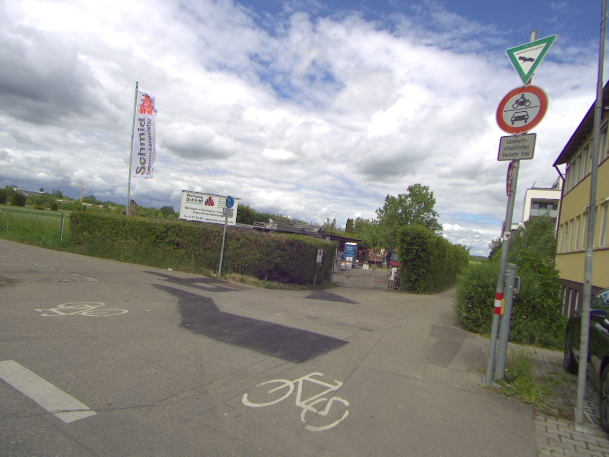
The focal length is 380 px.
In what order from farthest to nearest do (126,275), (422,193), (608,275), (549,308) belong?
1. (422,193)
2. (608,275)
3. (126,275)
4. (549,308)

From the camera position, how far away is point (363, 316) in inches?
365

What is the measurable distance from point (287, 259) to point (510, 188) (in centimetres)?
1032

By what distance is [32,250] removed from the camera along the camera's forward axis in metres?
16.2

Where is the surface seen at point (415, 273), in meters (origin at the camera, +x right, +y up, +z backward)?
(5.97, -2.34, -20.47)

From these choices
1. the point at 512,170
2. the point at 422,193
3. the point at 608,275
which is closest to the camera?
the point at 512,170

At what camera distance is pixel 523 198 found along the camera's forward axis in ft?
186

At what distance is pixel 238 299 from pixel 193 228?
5599mm

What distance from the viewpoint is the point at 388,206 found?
5221cm

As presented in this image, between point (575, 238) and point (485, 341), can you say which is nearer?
point (485, 341)

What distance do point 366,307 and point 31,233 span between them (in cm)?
2209

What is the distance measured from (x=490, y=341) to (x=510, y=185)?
15.4 ft

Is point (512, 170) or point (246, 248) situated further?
point (246, 248)

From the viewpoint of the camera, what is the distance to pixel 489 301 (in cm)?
877

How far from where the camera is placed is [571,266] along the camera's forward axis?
18864 mm

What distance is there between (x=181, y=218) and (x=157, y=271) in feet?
15.3

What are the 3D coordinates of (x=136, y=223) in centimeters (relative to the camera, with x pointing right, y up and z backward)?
(-702, 20, -1542)

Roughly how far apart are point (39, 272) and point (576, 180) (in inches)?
952

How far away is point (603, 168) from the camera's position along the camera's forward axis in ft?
12.9

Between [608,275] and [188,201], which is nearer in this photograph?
[608,275]

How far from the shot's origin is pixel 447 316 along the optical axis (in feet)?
38.7

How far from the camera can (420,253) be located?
20194 millimetres

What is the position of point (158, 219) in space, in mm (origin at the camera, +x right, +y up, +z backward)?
(-6962, 420, -17648)
